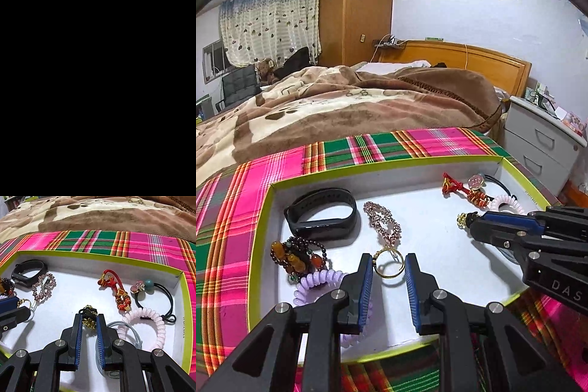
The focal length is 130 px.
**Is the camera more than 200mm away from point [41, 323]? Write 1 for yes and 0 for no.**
0

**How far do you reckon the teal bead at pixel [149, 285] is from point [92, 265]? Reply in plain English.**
approx 81mm

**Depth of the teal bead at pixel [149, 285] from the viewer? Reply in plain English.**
About 152mm from the camera.

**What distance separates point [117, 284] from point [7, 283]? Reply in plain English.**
170mm

